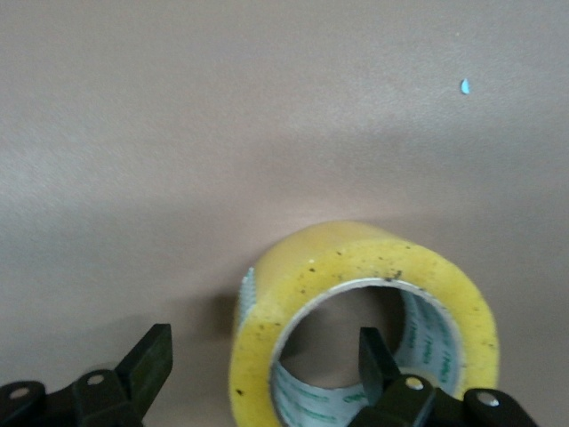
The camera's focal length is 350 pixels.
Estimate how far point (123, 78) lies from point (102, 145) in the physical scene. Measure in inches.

1.2

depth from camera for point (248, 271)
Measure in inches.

6.6

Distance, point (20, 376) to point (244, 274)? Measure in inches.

4.6

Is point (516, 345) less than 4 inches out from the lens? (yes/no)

No.

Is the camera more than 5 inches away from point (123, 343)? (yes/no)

Yes.

